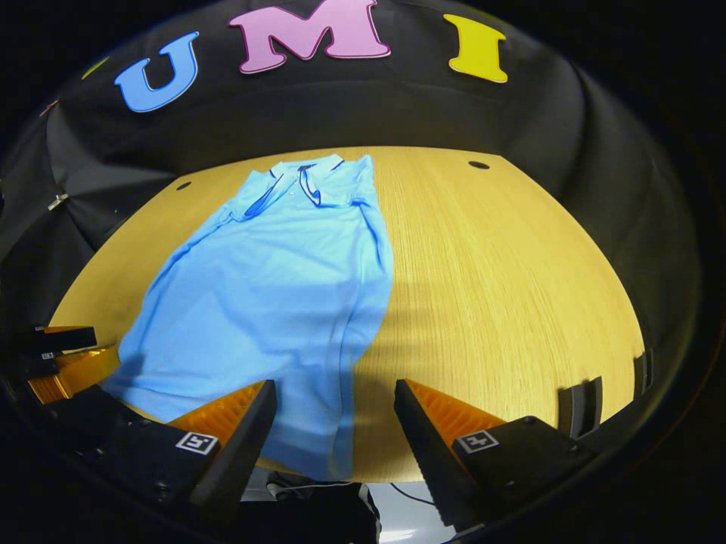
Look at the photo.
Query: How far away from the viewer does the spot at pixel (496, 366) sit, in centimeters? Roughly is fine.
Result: 16 cm
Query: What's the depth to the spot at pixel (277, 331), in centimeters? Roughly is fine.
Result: 20 cm
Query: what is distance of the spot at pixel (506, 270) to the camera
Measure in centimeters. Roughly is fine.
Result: 24 cm
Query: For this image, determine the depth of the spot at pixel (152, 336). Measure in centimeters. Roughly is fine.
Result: 19 cm
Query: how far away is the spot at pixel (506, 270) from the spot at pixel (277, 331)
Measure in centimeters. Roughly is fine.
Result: 25 cm
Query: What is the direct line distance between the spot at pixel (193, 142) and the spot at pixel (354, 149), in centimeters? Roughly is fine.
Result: 51 cm
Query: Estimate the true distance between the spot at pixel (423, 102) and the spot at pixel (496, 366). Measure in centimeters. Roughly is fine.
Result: 65 cm
